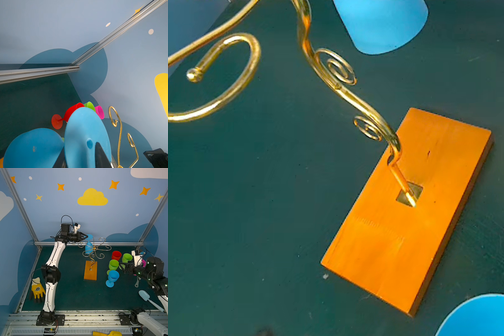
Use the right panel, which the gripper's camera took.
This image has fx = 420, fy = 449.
The spot at pixel 290,200 appears at a camera distance of 23.8 in.
Along the camera's viewing axis, the spot at pixel 204,181 is 27.5 in out.
The distance from the camera to the spot at pixel 197,180 minus the distance to the spot at pixel 384,220 comes out to 7.9 in.
The spot at pixel 327,300 appears at a camera distance of 20.1 in.
The vector from the spot at pixel 448,244 to the spot at pixel 290,200 has a length of 9.0 in.
